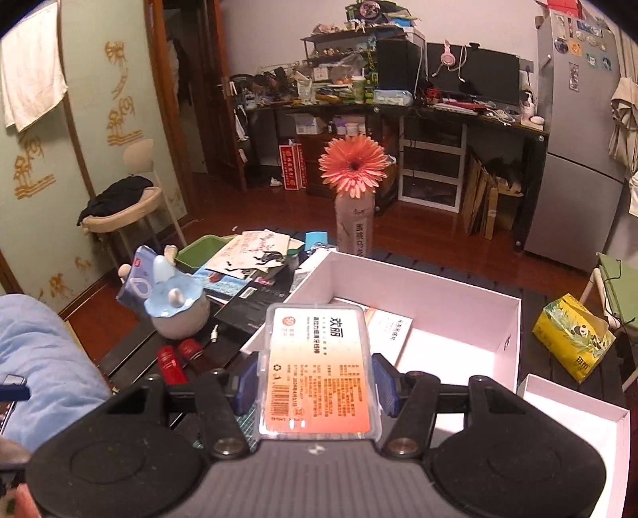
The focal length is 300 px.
Query: How far is the point at (91,363) from where the picture was taken? A rough figure will do. Reply in plain English.
Result: In camera coordinates, the point at (91,363) has a depth of 53 cm.
Query: Which is nearest the camera out of the point at (324,362) and the point at (477,288)? Reply in plain English.
Result: Of the point at (324,362) and the point at (477,288), the shallower in depth is the point at (324,362).
Query: Answer this for the image: the point at (110,284) closer to the camera than the point at (548,278)?
Result: Nope.
Query: Which is closest to the camera between the point at (526,210) and the point at (540,363)? Reply in plain English.
Result: Of the point at (526,210) and the point at (540,363), the shallower in depth is the point at (540,363).
Query: The point at (548,278) and the point at (110,284): distance? A rough figure will do. Reply in plain English.
Result: The real-world distance between the point at (548,278) and the point at (110,284) is approximately 259 cm.
